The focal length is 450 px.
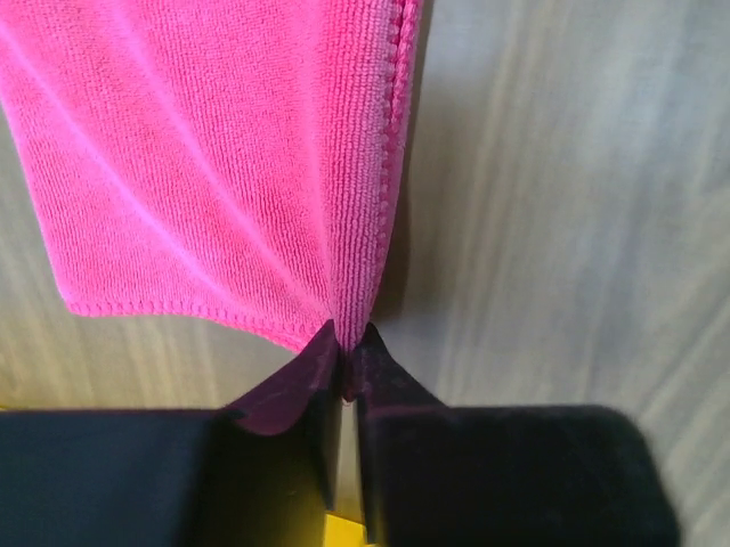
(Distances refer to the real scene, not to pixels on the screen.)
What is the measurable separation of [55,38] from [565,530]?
0.532ft

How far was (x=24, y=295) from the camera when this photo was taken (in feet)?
0.657

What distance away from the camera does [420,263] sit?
0.139 m

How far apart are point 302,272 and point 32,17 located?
0.103 meters

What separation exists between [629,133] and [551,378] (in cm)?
8.0

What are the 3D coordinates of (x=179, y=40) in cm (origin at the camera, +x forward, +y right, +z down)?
(11.8, -5.0, -6.4)

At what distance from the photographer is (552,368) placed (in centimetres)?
14.6

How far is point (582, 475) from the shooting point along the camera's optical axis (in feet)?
0.101

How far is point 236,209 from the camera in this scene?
0.450 ft

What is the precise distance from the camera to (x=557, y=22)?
0.099 metres

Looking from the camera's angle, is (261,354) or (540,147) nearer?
(540,147)

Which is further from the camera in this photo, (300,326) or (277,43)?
(300,326)

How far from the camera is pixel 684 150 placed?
105 mm

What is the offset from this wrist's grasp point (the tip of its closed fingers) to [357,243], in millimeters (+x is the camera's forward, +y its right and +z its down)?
(-30, 3, -26)

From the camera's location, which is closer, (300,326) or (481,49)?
(481,49)

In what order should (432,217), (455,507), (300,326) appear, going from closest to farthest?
(455,507) → (432,217) → (300,326)

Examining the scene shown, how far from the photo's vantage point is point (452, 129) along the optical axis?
0.117 meters

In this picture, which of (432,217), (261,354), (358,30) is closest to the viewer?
(358,30)

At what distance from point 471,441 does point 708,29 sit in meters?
0.109

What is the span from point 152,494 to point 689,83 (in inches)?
4.90

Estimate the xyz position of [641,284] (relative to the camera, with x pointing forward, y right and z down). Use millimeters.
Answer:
(124, 77, 1)

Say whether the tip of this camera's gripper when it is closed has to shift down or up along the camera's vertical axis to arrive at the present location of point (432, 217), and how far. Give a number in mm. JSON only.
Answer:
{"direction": "up", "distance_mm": 35}

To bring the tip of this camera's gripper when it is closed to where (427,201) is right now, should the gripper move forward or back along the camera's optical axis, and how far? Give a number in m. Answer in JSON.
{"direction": "back", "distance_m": 0.021}

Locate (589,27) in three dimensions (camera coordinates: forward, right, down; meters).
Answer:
(0.098, 0.049, -0.056)

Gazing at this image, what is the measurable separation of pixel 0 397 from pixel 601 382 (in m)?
0.308

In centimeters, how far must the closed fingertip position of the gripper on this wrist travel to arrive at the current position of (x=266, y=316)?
2.9

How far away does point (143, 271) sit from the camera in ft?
0.518
